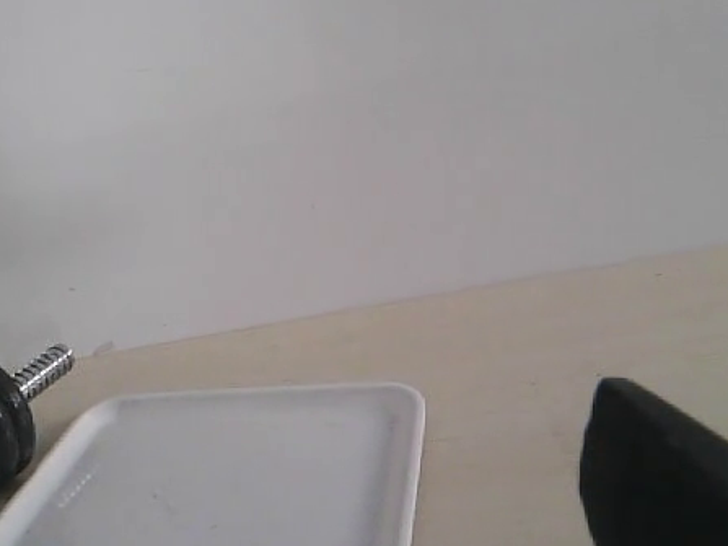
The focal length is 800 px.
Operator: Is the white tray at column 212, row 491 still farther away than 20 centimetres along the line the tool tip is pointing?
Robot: yes
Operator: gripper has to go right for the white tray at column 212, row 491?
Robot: no
